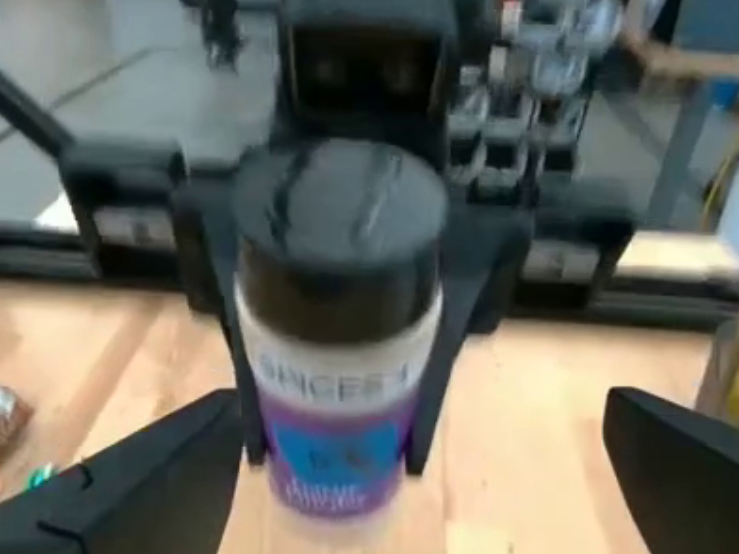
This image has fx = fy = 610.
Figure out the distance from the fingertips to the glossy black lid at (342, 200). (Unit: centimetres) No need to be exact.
4 cm
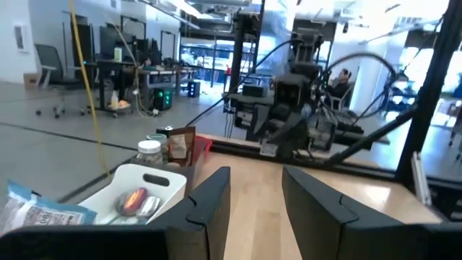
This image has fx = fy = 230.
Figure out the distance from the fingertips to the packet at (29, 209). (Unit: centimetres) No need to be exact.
25 cm
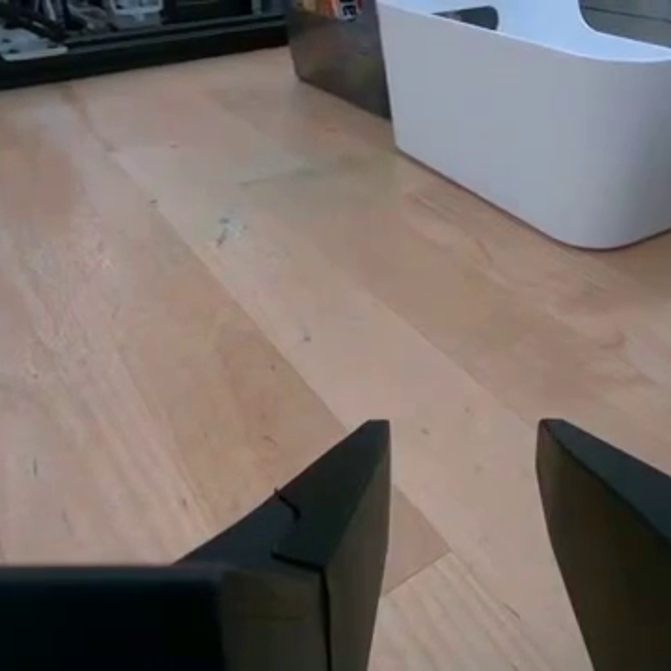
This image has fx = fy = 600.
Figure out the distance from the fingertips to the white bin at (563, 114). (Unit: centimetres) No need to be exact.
18 cm
